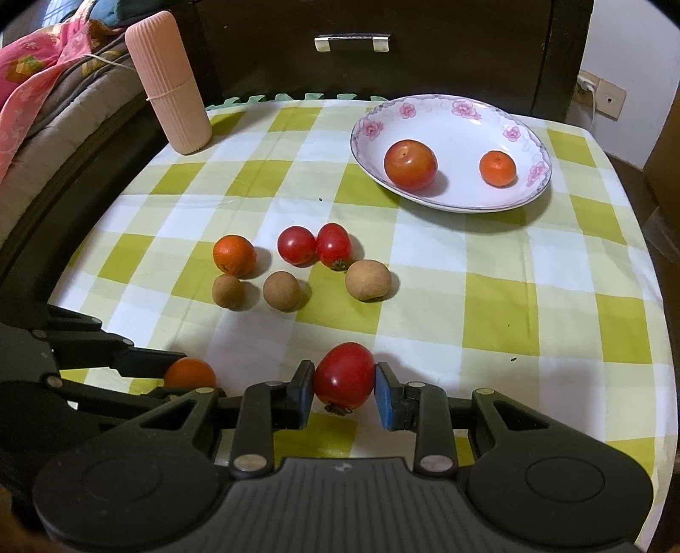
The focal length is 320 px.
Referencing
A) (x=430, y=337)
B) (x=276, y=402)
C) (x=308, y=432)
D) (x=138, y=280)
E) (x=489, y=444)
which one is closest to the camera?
(x=489, y=444)

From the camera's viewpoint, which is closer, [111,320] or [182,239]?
[111,320]

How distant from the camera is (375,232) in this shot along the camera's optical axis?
24.2cm

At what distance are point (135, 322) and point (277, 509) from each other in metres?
0.240

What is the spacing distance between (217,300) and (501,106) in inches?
14.97

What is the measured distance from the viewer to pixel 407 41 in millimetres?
275

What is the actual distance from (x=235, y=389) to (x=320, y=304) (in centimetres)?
8.1

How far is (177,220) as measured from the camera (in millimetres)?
276

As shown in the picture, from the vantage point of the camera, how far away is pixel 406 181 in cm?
22.4

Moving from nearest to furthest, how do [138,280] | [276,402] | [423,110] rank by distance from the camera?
[276,402]
[138,280]
[423,110]

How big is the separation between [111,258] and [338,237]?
238 mm

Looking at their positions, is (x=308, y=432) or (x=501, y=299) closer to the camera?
(x=308, y=432)

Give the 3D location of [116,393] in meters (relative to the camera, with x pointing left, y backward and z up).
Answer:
(0.094, -0.103, -0.041)

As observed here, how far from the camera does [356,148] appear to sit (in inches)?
9.94

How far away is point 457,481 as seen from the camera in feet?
0.172

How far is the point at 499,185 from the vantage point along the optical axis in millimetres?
236

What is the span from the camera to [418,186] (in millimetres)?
227

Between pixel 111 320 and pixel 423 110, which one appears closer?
pixel 111 320

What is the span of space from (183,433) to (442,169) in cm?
27.8

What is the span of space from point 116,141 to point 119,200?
0.094m

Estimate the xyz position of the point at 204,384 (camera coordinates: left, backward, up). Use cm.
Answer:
(8.0, -16.7, -5.2)

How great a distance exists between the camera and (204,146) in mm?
340

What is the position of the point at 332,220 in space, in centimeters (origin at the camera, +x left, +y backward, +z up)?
(0.7, -25.3, 6.1)
